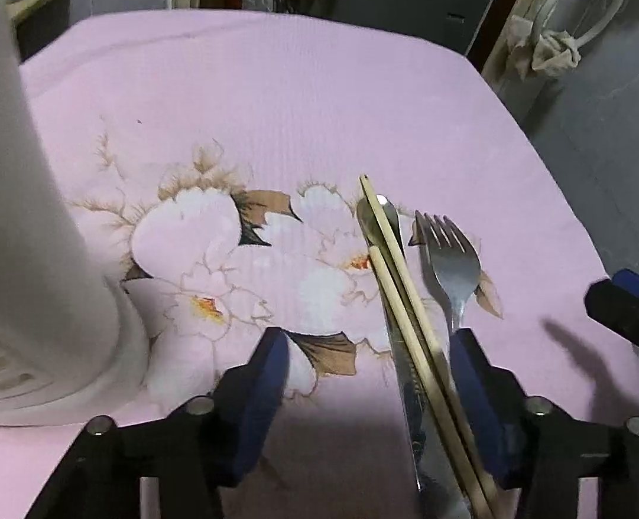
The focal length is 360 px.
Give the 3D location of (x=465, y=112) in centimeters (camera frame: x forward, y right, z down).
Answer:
(27.3, 12.1, -12.5)

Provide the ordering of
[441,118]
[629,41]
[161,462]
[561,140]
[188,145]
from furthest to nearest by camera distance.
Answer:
[561,140] > [629,41] > [441,118] > [188,145] > [161,462]

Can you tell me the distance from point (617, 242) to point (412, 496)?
0.704m

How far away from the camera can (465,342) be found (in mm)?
101

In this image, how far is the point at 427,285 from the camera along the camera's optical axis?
16.6cm

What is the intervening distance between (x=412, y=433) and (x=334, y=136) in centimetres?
17.1

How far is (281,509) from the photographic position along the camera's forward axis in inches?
3.99

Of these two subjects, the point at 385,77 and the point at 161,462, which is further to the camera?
the point at 385,77

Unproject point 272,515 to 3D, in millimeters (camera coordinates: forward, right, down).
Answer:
(99, -19, 86)

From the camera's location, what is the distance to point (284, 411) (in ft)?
0.398

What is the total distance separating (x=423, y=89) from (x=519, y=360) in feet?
0.768

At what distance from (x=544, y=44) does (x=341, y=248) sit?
660 millimetres

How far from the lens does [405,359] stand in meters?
0.140

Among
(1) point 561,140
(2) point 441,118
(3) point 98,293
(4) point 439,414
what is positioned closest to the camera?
(3) point 98,293

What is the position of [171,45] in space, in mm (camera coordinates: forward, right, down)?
(235, -123, -165)

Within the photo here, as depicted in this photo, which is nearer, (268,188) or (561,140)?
(268,188)

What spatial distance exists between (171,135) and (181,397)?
142mm

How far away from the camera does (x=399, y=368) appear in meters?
0.138

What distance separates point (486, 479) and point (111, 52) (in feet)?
1.168

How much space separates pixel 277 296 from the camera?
149mm

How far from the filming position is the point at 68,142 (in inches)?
6.75

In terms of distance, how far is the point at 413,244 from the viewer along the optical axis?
0.181 m

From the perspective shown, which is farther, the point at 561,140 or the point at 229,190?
the point at 561,140
